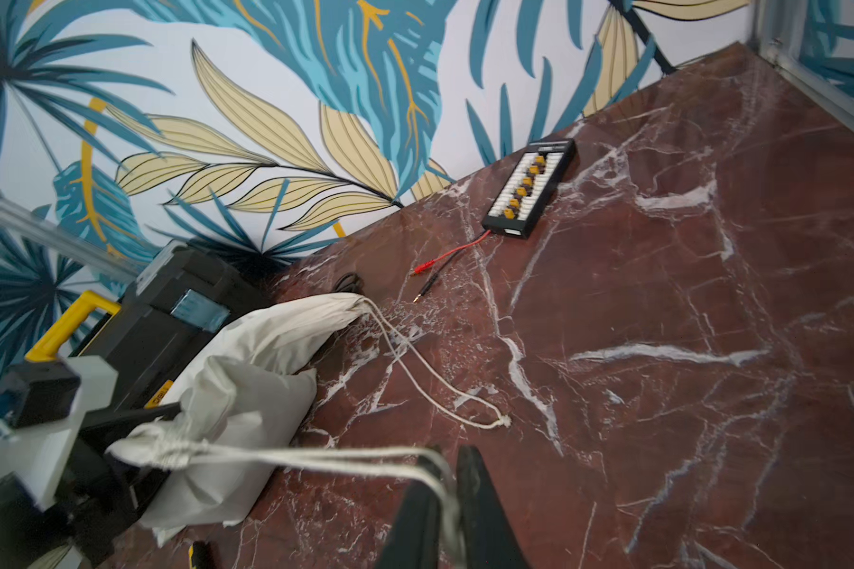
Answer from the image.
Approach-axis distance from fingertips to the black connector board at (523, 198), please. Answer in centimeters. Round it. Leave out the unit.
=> 35
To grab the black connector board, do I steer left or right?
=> right
